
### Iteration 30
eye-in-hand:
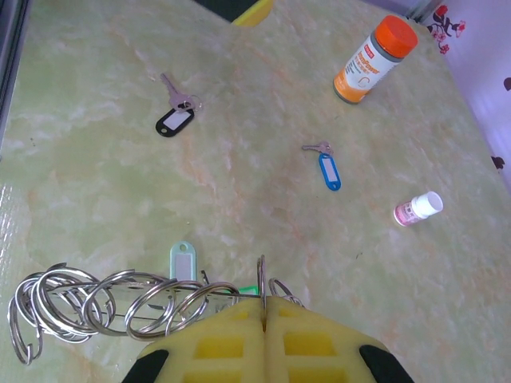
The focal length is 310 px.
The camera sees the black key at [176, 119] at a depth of 31.9 cm.

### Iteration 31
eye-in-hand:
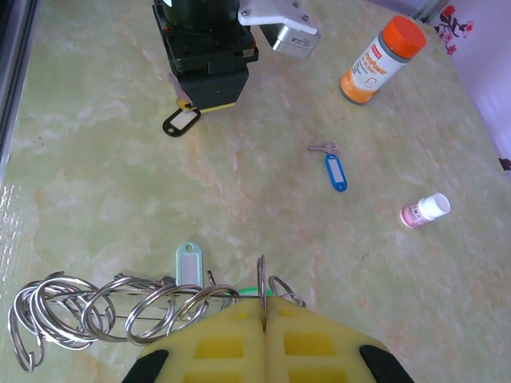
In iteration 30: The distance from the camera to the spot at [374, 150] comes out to 43.0 cm.
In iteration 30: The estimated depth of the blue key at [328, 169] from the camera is 37.3 cm.
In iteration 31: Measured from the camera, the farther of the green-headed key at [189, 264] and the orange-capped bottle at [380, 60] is the orange-capped bottle.
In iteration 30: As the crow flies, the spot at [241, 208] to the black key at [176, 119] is 11.3 cm.
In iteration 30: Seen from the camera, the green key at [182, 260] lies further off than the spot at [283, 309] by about 18.1 cm.
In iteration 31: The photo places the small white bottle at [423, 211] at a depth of 36.0 cm.
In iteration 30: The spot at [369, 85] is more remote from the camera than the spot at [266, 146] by 6.5 cm.
